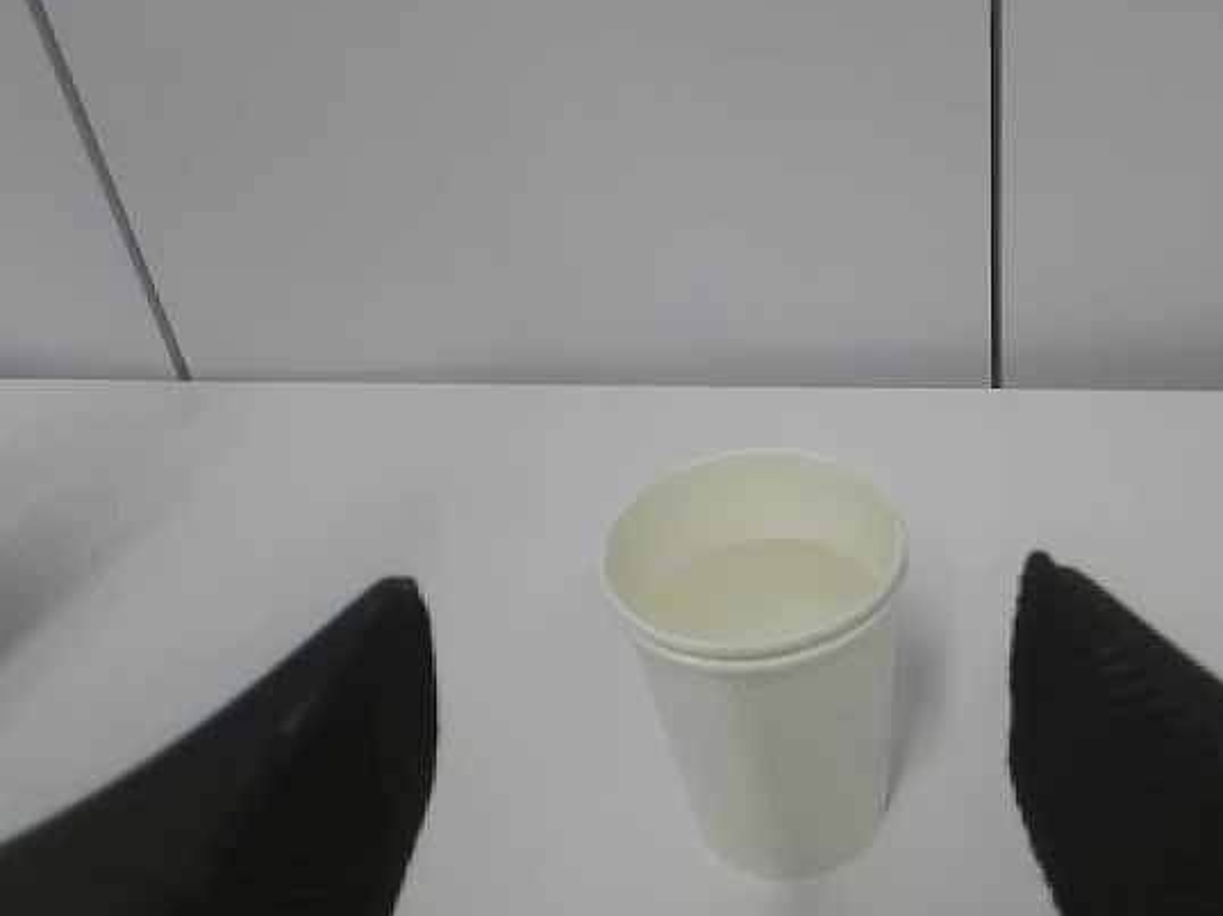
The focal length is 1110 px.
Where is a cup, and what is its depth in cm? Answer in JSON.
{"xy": [755, 567], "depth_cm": 29.6}
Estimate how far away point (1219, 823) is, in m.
0.077
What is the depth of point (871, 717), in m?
0.264
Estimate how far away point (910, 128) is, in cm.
43.7
